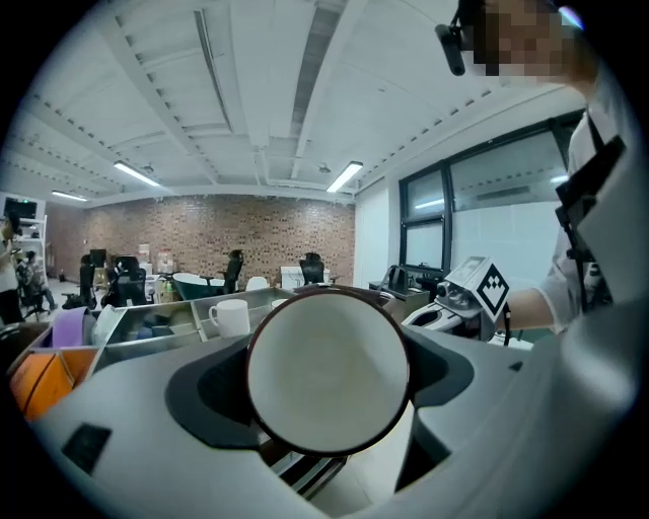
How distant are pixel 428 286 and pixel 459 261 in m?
0.74

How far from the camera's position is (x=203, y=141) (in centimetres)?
164.8

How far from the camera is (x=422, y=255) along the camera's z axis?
245.7 centimetres

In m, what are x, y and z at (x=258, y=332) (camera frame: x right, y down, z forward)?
(-0.042, 0.046, 0.083)

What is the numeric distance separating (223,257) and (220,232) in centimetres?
57.5

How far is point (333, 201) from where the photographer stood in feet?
12.58

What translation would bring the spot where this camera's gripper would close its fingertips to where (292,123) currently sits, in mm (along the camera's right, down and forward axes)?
(-459, -1806, 1483)

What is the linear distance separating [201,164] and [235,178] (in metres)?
0.98

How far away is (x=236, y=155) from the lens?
2.22m

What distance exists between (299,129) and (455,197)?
2.47 metres

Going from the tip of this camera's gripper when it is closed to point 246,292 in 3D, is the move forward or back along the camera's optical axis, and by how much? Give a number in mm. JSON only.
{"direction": "forward", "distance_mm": 427}

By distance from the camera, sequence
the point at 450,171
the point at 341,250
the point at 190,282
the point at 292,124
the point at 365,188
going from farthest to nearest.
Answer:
the point at 341,250 → the point at 365,188 → the point at 190,282 → the point at 450,171 → the point at 292,124

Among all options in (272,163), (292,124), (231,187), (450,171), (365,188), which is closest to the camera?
(292,124)

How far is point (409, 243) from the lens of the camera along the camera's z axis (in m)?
2.77

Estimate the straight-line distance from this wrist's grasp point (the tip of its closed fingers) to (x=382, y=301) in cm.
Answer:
60.7

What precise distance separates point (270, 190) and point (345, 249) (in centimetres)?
239.4

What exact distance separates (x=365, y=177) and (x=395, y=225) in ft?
4.56

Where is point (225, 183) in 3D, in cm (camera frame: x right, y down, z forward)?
(-231.1, -167.1, 291.8)

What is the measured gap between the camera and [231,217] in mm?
3071

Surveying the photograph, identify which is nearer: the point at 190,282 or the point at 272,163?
the point at 190,282

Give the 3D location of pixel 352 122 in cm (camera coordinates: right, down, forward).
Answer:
(33.3, -178.7, 161.9)

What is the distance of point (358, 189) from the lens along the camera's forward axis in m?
3.61

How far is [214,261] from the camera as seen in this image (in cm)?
299.5

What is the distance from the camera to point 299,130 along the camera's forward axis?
174.2cm

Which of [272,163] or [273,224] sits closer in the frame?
[272,163]

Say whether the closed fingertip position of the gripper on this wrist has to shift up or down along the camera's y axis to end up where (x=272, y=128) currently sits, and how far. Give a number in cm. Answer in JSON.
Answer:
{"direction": "up", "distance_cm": 149.8}
